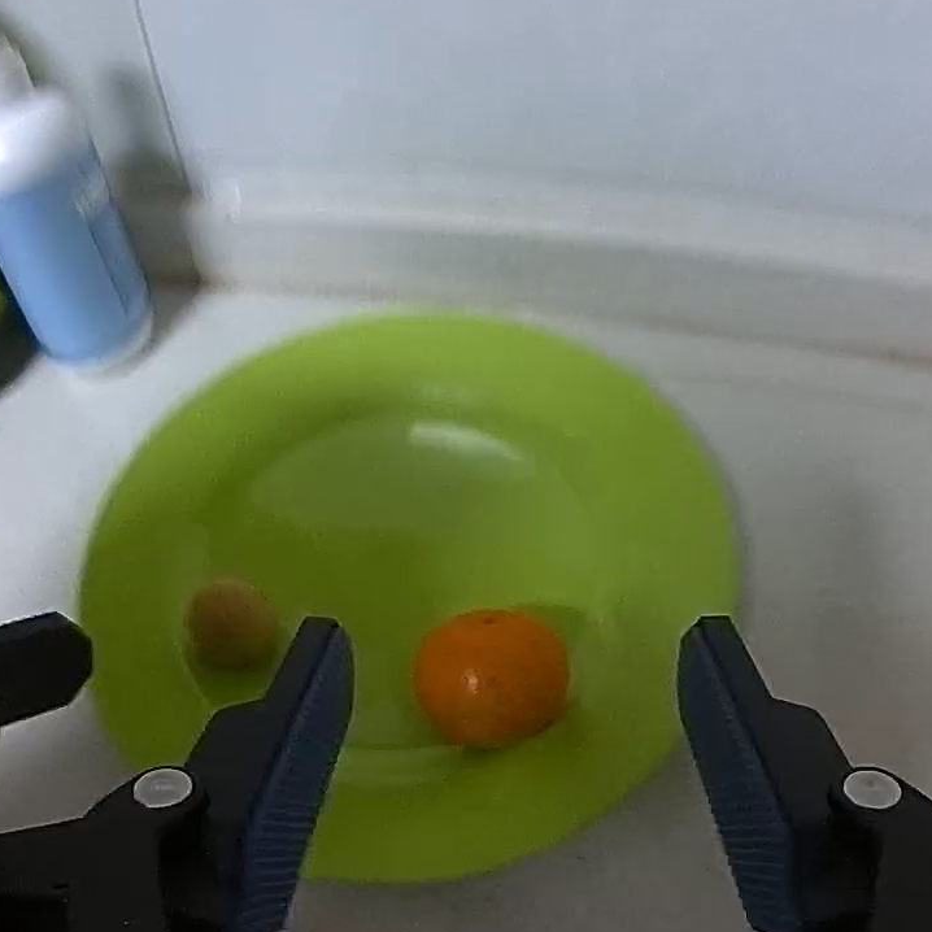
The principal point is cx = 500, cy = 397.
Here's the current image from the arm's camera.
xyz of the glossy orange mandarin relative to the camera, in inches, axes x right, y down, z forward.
(-0.2, 2.6, 7.9)
